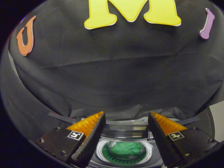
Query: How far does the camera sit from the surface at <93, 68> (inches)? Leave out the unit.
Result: 17.6
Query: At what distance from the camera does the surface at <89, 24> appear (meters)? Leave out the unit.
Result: 0.248
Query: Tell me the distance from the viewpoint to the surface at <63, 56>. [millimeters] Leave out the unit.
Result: 389
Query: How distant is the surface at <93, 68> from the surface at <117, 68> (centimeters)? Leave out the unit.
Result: 12.5
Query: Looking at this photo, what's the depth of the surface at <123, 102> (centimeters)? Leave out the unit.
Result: 59.0
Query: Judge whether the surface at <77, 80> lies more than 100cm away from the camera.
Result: Nope
